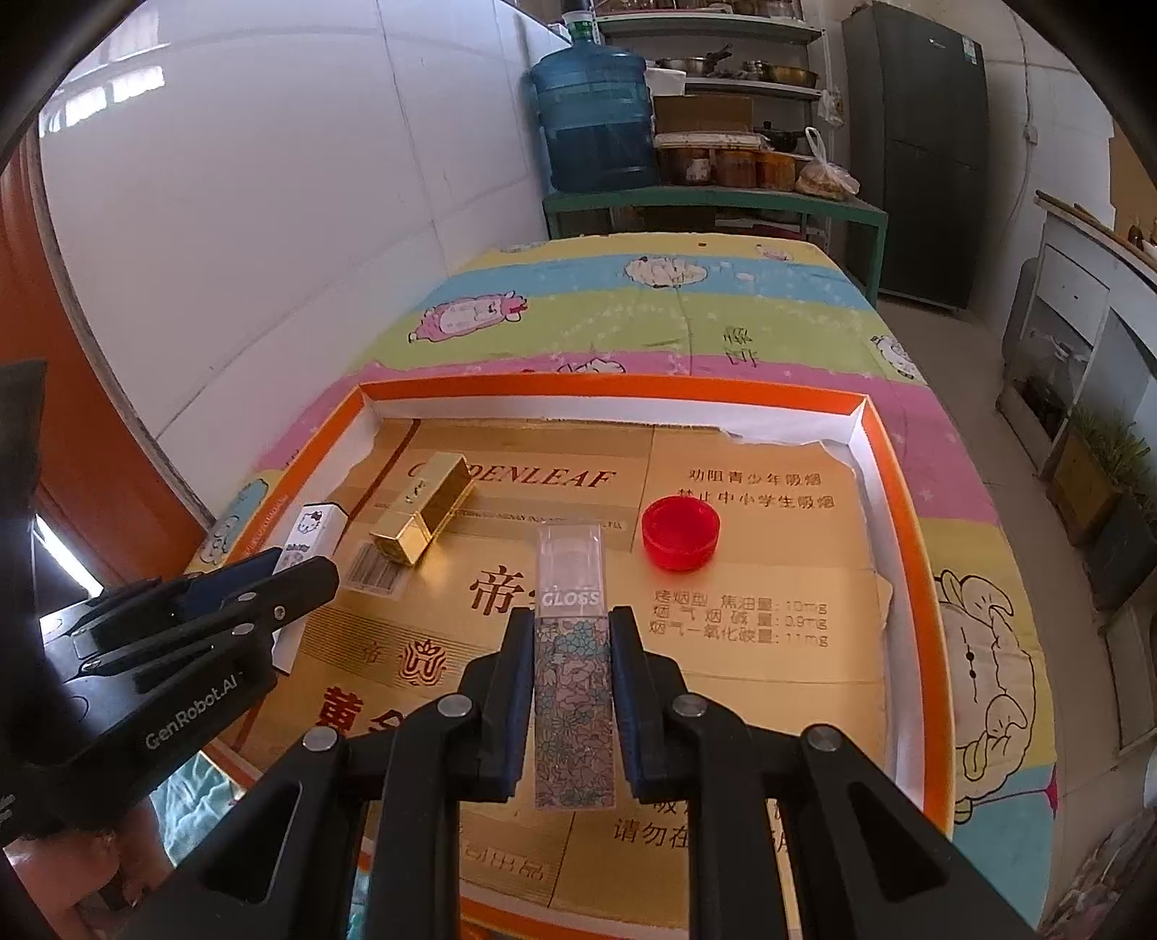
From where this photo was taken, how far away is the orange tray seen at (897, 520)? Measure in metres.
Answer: 0.144 m
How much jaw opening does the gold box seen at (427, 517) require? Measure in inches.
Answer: 1.0 in
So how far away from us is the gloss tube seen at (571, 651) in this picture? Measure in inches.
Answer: 4.4 in
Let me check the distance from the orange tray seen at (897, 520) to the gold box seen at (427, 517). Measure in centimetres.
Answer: 20.1 cm
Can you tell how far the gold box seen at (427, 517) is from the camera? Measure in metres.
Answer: 0.192 m
